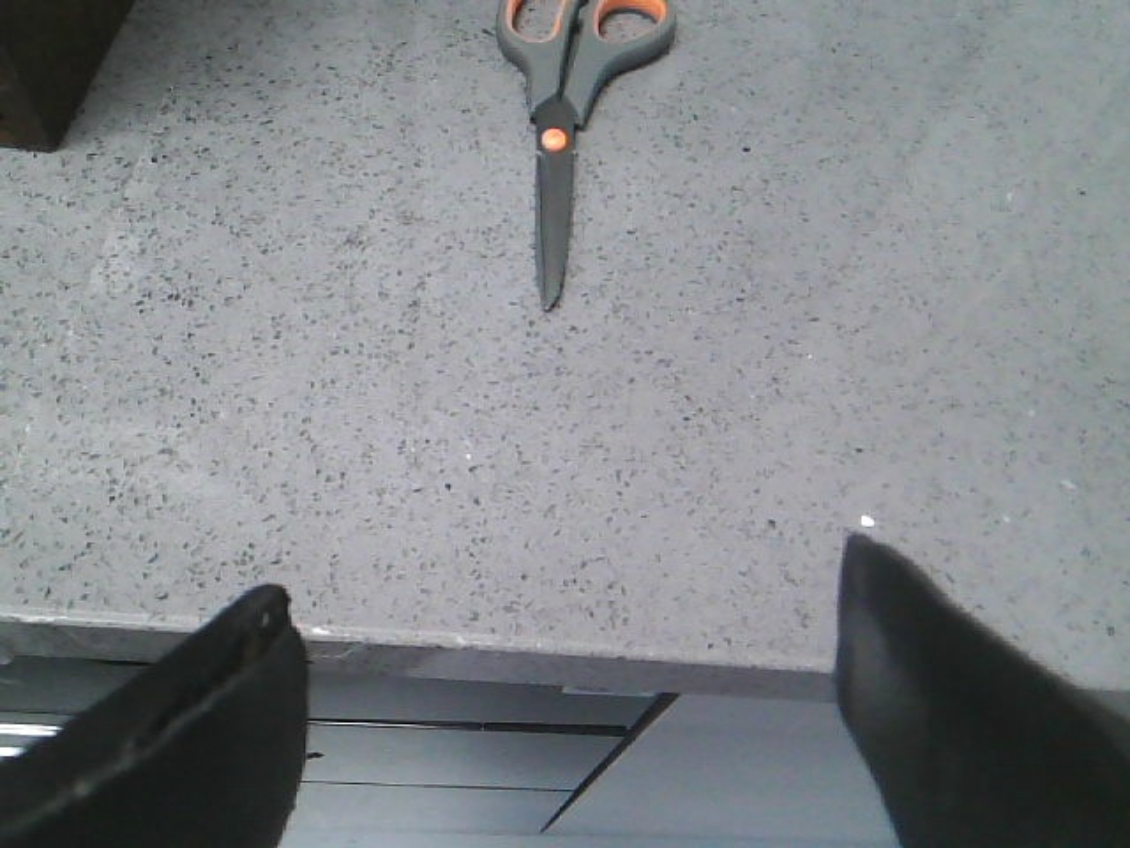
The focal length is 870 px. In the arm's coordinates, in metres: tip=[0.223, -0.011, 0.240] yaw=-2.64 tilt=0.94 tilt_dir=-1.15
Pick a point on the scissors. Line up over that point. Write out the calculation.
Scissors: at (567, 66)
Where the gripper would land: (531, 804)
Error right in the picture ≈ 0.013 m
Error up in the picture ≈ 0.290 m
Picture right, in the arm's axes = (cos(yaw), sin(yaw)) = (cos(-2.64), sin(-2.64)) = (-0.877, -0.481)
Picture up, in the arm's axes = (-sin(yaw), cos(yaw)) = (0.481, -0.877)
Move = error right · picture right + error up · picture up = 0.013 · (-0.877, -0.481) + 0.290 · (0.481, -0.877) = (0.128, -0.261) m
New position = tip + move = (0.223, -0.011) + (0.128, -0.261) = (0.351, -0.272) m
Distance to move = √(0.128² + (-0.261)²) = 0.291 m
Lined up before moving (within 0.02 m)? 0.291 ≥ 0.02, so no
